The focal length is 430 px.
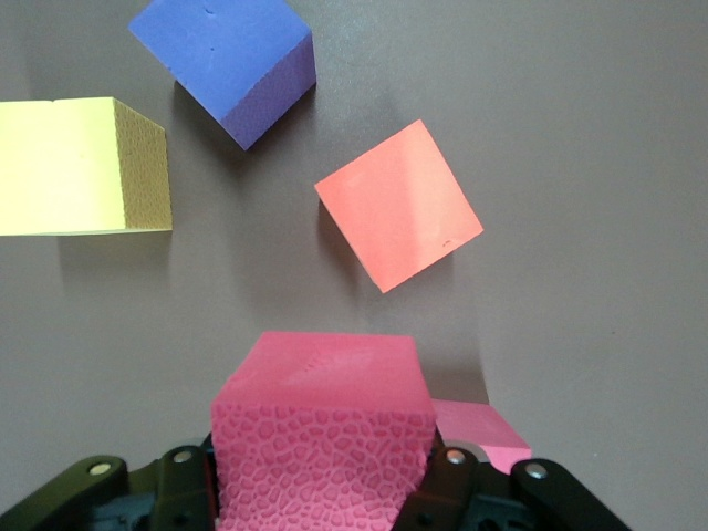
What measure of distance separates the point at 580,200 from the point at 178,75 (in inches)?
9.43

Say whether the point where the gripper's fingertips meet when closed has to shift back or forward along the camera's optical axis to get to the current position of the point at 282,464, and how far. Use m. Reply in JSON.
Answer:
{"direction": "back", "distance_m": 0.050}

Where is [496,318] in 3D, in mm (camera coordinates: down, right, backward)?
(30, 88, -273)

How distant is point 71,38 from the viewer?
24.8 cm

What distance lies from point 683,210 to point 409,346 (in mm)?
232

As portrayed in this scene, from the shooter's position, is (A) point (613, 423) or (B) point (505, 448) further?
(A) point (613, 423)

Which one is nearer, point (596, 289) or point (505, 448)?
point (505, 448)

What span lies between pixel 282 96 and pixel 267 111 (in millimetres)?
12

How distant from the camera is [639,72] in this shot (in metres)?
0.27

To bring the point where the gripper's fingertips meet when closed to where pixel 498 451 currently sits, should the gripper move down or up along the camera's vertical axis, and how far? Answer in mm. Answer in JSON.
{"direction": "down", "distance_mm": 30}

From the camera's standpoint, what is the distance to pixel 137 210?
213 mm

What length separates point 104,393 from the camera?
0.26 metres

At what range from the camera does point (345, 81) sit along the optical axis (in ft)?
0.84

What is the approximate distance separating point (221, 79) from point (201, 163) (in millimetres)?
72

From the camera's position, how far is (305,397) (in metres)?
0.12

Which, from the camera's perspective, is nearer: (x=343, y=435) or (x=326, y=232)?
(x=343, y=435)

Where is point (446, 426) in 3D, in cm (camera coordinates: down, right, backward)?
(8.6, 4.9, -23.5)

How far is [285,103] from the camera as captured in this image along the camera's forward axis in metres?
0.24

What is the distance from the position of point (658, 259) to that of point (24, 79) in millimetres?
404

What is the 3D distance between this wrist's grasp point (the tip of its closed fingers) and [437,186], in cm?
12.0

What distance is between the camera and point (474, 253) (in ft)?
0.88

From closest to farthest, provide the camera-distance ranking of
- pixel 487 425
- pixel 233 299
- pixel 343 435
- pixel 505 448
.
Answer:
pixel 343 435 < pixel 505 448 < pixel 487 425 < pixel 233 299

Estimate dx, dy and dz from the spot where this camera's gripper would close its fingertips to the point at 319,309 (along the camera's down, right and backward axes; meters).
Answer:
(-0.038, -0.013, -0.103)

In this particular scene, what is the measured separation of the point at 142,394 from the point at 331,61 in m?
0.23

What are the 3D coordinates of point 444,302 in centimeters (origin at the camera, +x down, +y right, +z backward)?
(2.0, 5.5, -27.1)

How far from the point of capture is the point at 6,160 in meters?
0.19

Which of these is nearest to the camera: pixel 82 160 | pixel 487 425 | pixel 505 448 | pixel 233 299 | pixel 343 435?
pixel 343 435
